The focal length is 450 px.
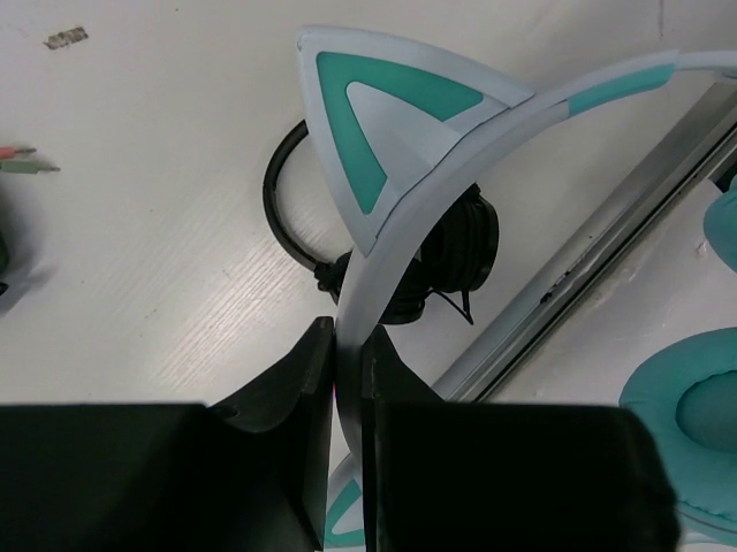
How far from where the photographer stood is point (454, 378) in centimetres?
37.3

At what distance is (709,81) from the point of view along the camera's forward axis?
35.8 cm

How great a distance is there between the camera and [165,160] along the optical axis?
13.46 inches

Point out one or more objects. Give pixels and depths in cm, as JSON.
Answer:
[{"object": "metal rail", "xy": [622, 230], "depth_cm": 36.8}, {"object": "small black headphones", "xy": [455, 247], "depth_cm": 29.9}, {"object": "pale mint headband", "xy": [397, 230], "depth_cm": 11.3}]

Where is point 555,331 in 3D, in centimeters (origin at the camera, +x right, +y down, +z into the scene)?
(15.3, 4.2, 36.8)

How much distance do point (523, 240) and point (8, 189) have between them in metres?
0.40

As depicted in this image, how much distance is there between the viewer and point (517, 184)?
0.36 metres

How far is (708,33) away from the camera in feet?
1.16

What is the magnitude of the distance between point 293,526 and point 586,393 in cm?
36.8

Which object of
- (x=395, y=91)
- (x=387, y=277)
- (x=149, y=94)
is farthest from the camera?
(x=149, y=94)

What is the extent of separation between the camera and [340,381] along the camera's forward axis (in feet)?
0.39

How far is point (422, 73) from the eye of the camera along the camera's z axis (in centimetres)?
9.8

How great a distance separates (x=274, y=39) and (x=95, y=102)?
0.468 ft

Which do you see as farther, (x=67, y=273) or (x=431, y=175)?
(x=67, y=273)

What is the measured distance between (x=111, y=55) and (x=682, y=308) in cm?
49.0

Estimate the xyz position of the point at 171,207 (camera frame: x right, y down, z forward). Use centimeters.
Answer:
(-15.2, -5.6, 34.6)

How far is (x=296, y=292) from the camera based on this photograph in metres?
0.36

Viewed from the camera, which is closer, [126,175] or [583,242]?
[126,175]
